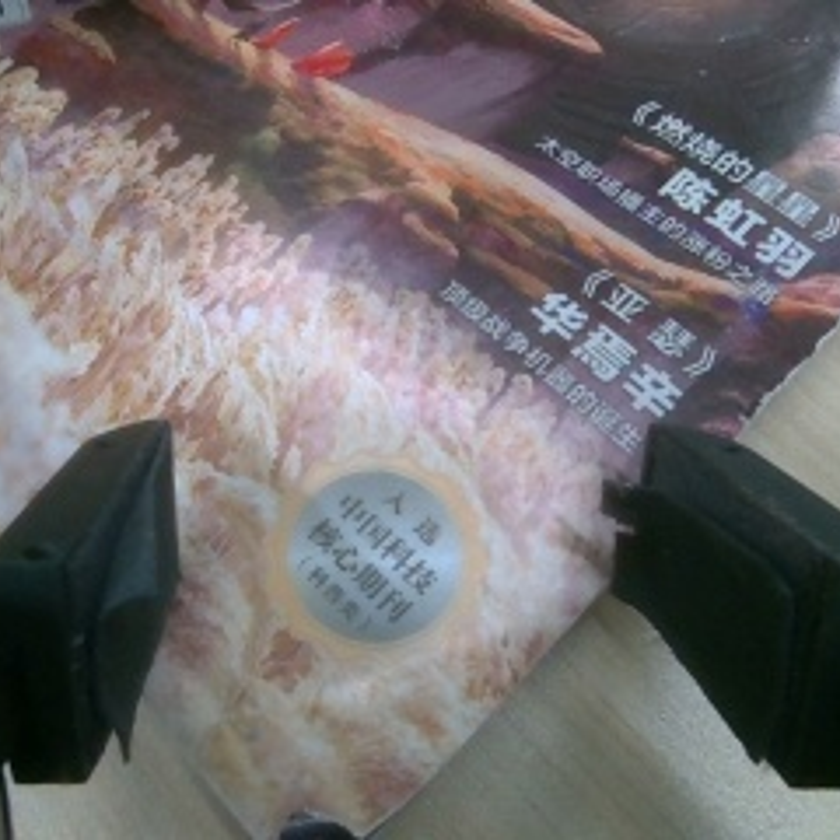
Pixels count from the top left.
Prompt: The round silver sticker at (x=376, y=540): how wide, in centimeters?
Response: 2.3 cm

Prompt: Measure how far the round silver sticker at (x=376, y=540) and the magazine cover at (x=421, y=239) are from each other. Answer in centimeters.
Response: 5.1 cm

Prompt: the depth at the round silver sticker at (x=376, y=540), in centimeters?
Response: 10.5 cm

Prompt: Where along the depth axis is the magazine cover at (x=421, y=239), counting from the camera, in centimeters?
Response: 12.4 cm

